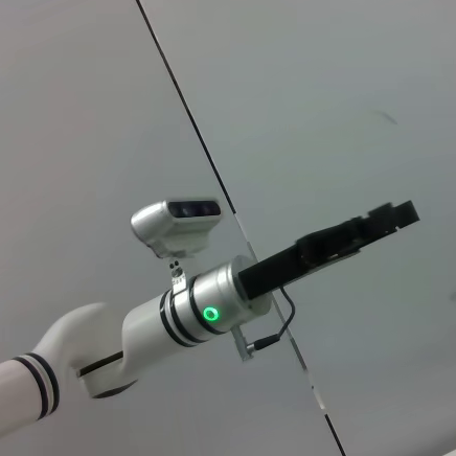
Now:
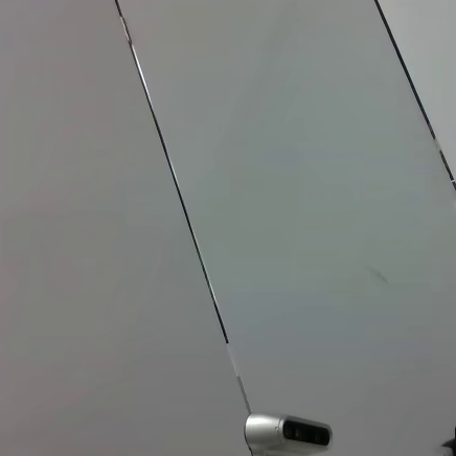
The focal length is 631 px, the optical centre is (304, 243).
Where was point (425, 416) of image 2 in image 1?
[444, 261]
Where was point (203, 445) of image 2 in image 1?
hidden
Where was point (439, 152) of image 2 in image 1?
out of view
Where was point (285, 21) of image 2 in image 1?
out of view
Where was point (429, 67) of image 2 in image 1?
out of view
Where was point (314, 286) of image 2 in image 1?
[317, 138]
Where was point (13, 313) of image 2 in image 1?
[2, 198]
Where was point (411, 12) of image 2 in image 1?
out of view
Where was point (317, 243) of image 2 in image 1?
[316, 89]
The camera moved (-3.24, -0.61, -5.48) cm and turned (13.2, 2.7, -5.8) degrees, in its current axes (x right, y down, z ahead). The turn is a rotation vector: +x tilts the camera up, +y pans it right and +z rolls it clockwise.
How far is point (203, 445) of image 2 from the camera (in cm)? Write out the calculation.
Match in image 1: hidden, so can't triangulate
Estimated depth ≈ 78.0 cm
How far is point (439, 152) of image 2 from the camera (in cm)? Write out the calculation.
Match in image 1: out of view, so can't triangulate
Estimated depth ≈ 99.1 cm
